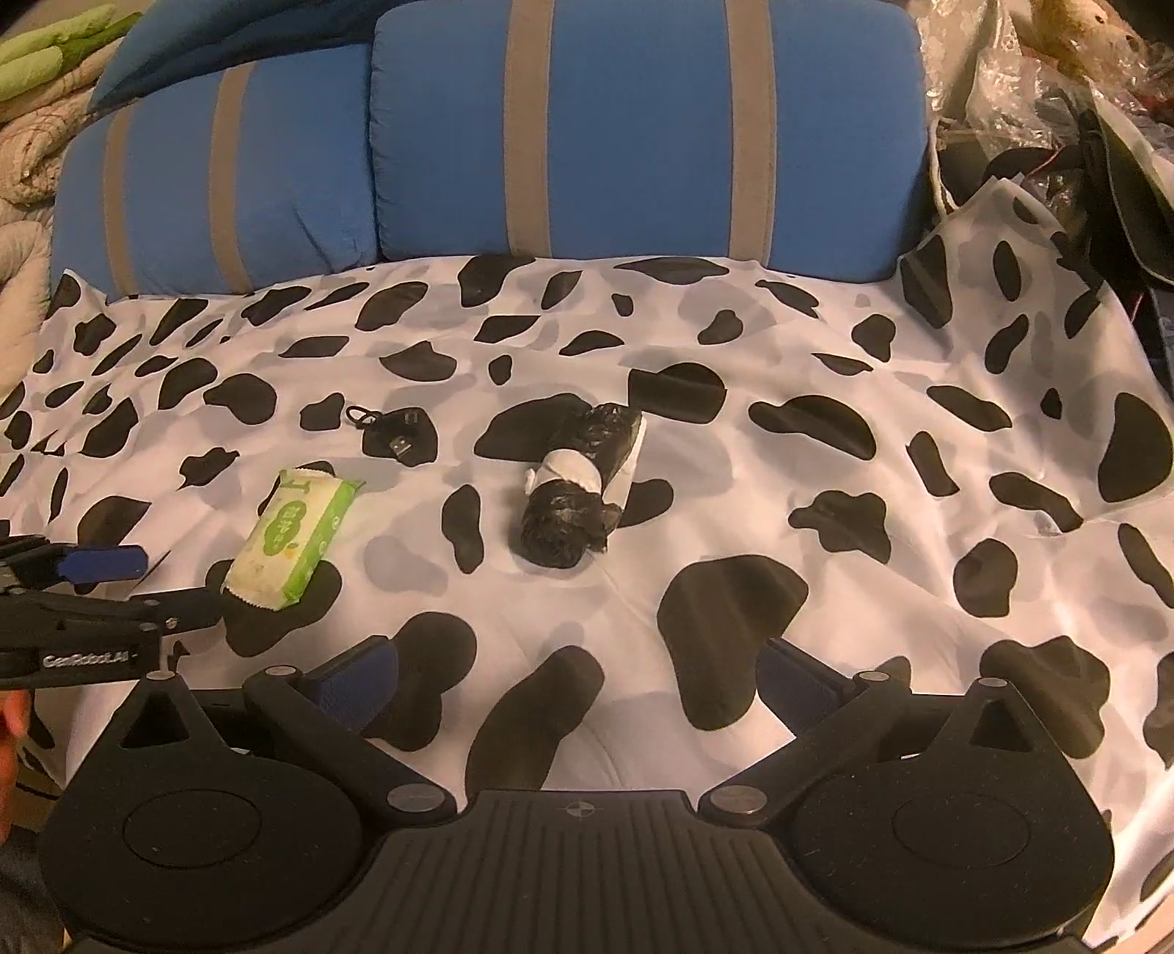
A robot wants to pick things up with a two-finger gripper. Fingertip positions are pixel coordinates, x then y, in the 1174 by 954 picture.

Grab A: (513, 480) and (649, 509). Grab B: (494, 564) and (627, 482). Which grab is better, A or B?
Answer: A

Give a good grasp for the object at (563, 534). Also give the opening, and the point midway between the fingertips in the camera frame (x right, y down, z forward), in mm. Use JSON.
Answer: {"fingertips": [[522, 478], [632, 494]], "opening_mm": 66, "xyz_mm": [-2, -13, 311]}

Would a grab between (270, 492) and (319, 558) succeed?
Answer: No

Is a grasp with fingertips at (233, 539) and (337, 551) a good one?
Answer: Yes

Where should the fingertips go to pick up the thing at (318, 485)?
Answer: [[246, 529], [332, 539]]

